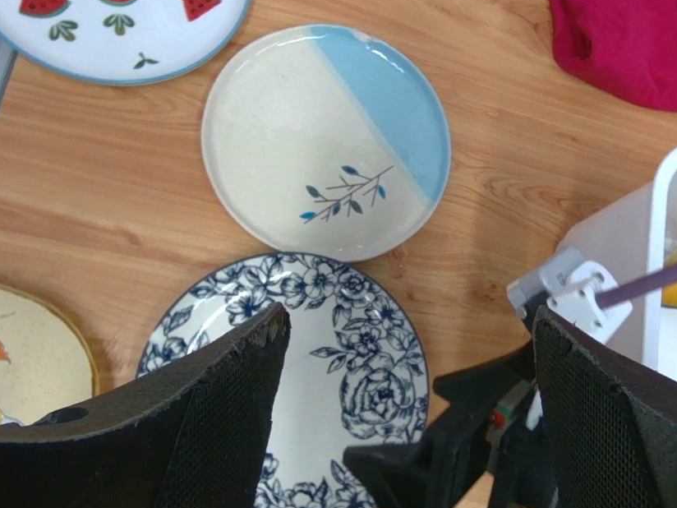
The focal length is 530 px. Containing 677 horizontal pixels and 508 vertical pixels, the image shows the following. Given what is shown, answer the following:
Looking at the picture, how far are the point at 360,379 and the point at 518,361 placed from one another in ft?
0.486

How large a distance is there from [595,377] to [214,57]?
44.3 centimetres

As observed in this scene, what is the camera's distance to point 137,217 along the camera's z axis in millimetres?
436

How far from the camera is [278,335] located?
14.0 centimetres

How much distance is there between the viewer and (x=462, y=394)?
35.2 cm

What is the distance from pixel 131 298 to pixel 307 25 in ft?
0.881

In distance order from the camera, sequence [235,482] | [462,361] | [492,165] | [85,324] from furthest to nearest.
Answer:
[492,165], [462,361], [85,324], [235,482]

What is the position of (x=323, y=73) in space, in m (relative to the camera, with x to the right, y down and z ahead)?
(-0.012, -0.156, 0.466)

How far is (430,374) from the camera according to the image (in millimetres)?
449

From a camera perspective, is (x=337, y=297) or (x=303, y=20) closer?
(x=337, y=297)

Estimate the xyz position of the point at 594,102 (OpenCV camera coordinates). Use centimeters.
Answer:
(26.1, -15.5, 51.1)

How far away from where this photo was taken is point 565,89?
508mm

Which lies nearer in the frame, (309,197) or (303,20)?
(309,197)

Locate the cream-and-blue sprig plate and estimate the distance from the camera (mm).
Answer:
[325,140], 459 mm

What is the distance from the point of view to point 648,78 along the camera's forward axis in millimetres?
484

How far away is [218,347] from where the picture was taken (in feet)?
0.370

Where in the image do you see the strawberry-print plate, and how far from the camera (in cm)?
(107,4), 44.9 cm

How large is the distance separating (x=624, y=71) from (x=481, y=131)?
152 mm

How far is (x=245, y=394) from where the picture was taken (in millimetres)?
112
